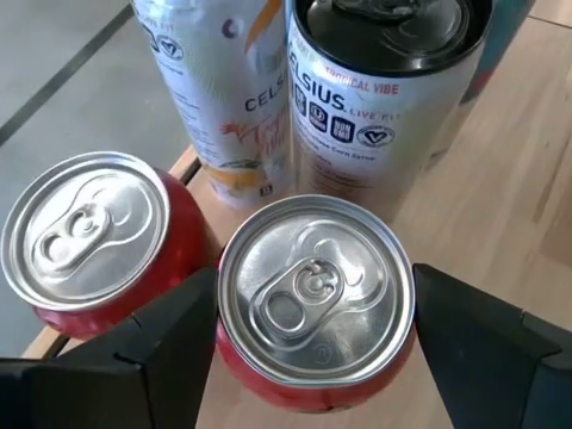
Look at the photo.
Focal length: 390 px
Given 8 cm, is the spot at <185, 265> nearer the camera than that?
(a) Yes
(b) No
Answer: (b) No
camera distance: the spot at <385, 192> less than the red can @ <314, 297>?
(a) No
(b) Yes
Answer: (a) No
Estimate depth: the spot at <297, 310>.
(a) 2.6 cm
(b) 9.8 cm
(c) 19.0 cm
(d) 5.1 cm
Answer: (b) 9.8 cm
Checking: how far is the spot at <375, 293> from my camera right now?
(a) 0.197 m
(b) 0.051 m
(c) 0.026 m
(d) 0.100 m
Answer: (d) 0.100 m
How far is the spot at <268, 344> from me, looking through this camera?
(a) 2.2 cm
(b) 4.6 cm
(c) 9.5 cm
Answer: (c) 9.5 cm
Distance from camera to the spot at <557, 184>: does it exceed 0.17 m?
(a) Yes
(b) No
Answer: (a) Yes
